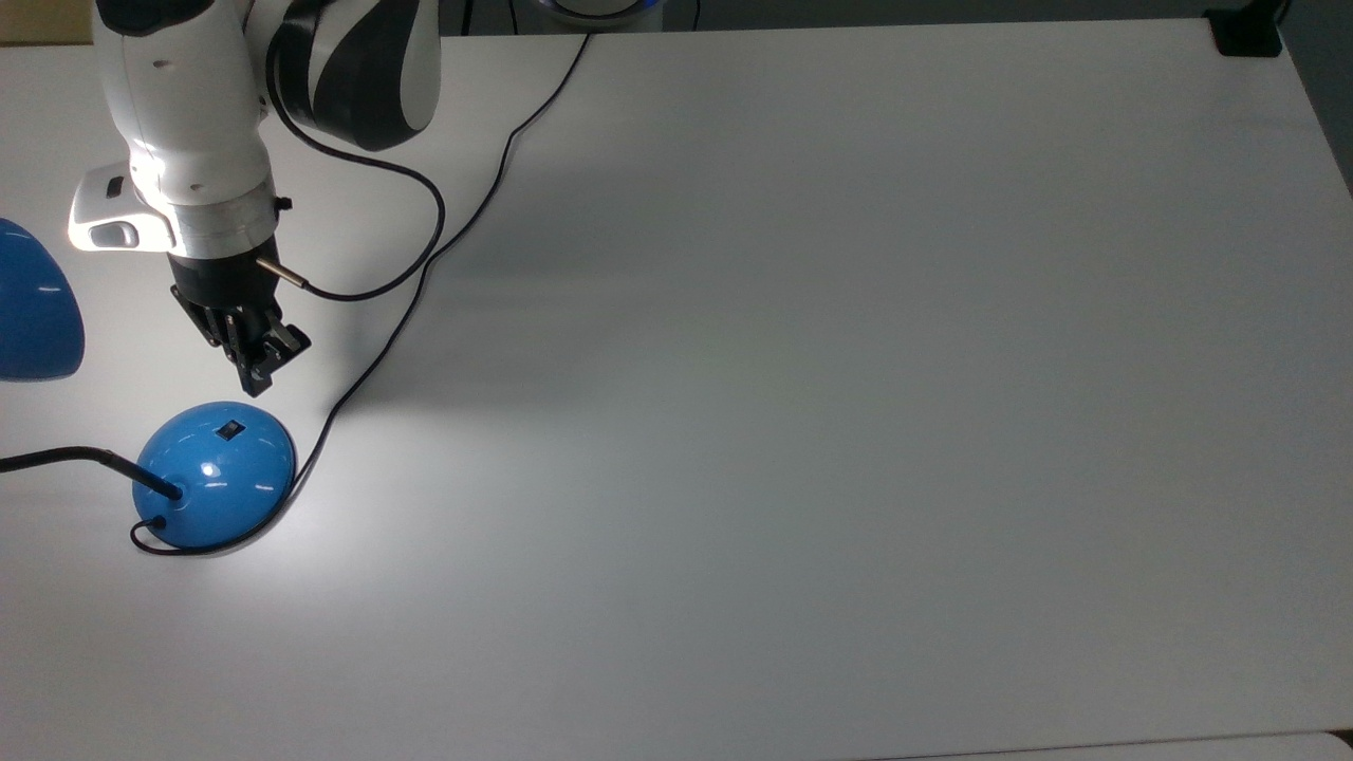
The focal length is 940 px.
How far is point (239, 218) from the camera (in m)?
0.634
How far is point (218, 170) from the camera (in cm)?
60.4
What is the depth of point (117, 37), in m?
0.533
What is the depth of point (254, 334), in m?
0.731
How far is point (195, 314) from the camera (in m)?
0.759
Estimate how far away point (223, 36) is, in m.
0.556
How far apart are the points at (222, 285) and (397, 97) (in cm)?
19.1
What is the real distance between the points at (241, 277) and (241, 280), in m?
0.003
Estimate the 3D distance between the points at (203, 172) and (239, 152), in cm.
2.5
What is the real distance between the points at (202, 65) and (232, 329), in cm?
23.4
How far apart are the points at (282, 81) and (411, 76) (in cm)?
8.4
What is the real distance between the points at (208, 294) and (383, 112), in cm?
19.0
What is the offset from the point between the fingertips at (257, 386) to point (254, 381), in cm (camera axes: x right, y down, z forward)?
0.6, -0.5, -1.9
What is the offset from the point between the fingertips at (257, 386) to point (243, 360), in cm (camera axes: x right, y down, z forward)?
0.9, -2.1, -4.6
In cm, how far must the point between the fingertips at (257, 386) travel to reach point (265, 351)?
5.5
